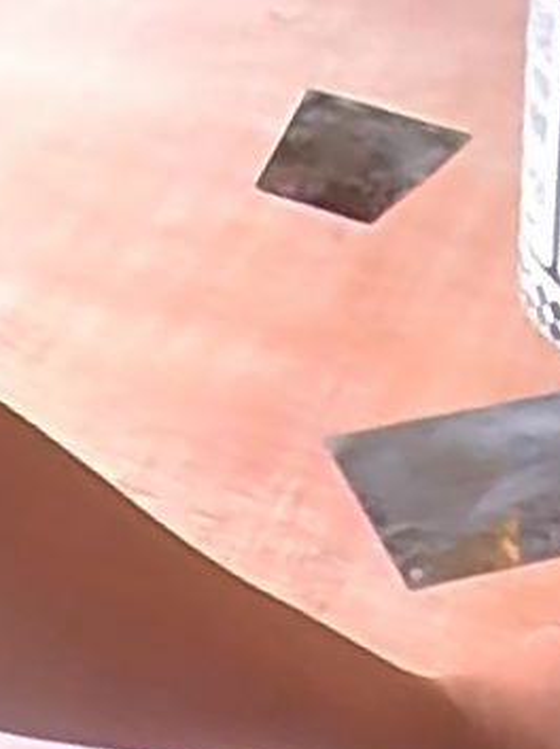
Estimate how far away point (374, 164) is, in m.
0.830
